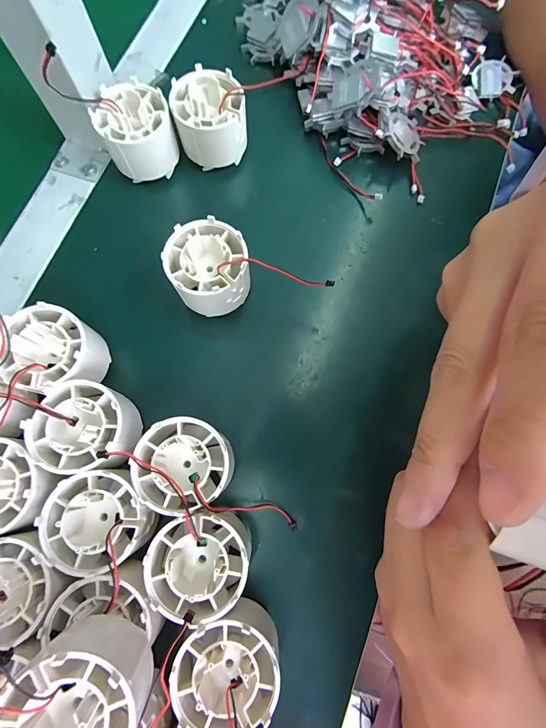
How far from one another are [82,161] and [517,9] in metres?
0.37

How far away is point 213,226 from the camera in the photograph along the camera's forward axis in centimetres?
21.5

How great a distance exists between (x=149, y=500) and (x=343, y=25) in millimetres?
350

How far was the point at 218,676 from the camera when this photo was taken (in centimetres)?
14.7

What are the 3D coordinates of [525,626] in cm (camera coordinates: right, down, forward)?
(8.3, 8.6, 9.2)

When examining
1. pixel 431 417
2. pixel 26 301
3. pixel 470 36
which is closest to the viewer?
pixel 431 417

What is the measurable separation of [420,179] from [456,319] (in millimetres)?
224

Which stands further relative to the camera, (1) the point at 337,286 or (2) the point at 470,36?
(2) the point at 470,36

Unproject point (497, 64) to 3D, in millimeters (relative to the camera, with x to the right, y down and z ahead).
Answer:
(192, -248, 292)

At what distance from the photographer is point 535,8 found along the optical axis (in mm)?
278

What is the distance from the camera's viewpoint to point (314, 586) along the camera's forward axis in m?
0.18

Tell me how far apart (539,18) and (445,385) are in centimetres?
37.3

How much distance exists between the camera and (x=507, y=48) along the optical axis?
30.0 centimetres

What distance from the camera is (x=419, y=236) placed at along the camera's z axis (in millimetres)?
252

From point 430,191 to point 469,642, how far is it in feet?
0.95

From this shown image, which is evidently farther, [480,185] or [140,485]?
[480,185]

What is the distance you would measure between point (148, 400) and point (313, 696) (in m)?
0.20

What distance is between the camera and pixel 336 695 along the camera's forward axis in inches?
6.37

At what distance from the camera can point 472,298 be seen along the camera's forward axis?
9.3 centimetres

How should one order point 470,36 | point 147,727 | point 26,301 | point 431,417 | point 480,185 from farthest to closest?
point 470,36
point 480,185
point 26,301
point 147,727
point 431,417

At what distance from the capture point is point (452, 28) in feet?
1.02

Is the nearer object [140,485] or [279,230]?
[140,485]

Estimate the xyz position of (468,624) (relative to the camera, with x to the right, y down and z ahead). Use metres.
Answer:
(0.054, 0.072, 0.078)
